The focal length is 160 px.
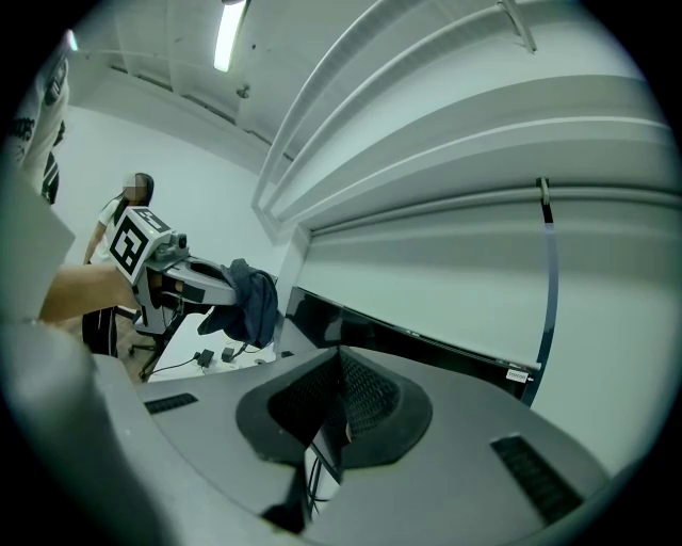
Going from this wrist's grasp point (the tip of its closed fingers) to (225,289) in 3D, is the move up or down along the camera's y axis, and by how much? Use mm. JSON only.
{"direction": "up", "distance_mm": 28}

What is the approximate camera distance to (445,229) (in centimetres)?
63.2

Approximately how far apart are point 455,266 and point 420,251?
0.184 metres

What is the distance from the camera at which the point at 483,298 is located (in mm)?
443

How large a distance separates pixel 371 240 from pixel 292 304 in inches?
26.10

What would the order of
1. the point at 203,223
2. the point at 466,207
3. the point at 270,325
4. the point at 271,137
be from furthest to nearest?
1. the point at 271,137
2. the point at 203,223
3. the point at 466,207
4. the point at 270,325

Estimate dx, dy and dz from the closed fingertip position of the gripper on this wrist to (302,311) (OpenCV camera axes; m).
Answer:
(-0.108, 0.076, 0.374)

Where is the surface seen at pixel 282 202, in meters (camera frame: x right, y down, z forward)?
(-0.774, -0.932, 2.048)

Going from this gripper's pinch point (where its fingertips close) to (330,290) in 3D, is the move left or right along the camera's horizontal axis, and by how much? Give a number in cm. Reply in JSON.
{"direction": "left", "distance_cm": 5.6}

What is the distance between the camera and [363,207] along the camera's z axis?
998 mm

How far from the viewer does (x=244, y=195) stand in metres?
2.008

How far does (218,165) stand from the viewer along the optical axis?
5.631ft

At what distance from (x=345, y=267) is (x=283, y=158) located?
2511 mm

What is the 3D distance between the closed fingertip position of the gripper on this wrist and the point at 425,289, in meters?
0.644

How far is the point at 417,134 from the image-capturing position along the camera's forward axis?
579mm

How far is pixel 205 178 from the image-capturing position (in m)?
1.614

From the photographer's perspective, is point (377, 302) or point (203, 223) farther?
point (203, 223)

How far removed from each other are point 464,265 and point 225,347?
122.0 centimetres

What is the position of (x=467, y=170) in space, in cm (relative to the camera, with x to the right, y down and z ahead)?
(48.8, -38.2, 46.0)

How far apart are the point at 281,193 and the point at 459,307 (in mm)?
1782

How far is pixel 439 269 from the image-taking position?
1.994ft

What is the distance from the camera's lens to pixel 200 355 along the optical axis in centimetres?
51.6

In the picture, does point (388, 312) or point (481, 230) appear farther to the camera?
point (388, 312)

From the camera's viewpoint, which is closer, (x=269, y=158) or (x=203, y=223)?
(x=269, y=158)

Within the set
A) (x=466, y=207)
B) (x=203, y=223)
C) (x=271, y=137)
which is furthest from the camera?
(x=271, y=137)

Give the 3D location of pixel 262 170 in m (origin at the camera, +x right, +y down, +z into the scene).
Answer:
(-0.688, -0.897, 1.231)

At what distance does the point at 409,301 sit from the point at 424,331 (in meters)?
0.146
